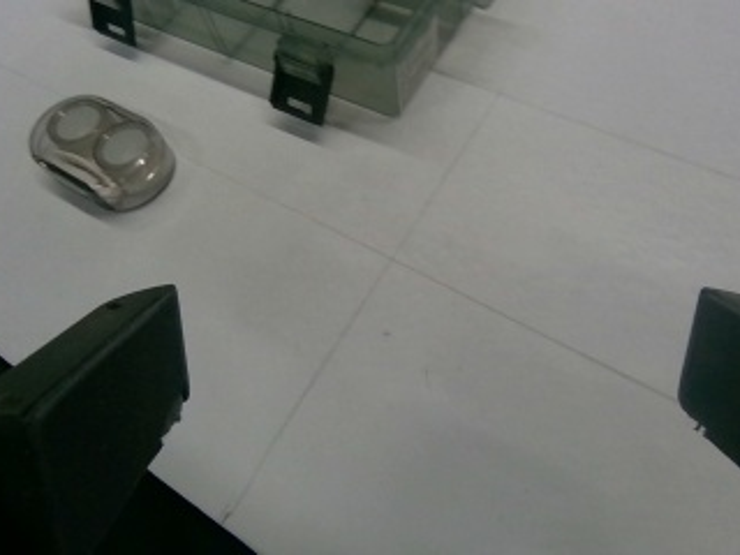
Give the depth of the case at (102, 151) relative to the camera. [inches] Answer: 8.4 inches, roughly.
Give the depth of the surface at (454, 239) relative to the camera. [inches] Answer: 7.7 inches, roughly.
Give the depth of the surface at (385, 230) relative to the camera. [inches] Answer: 7.9 inches, roughly.
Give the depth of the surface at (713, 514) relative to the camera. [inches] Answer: 5.8 inches, roughly.
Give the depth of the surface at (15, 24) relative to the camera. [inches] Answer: 11.2 inches, roughly.
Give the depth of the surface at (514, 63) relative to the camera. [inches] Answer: 8.9 inches, roughly.
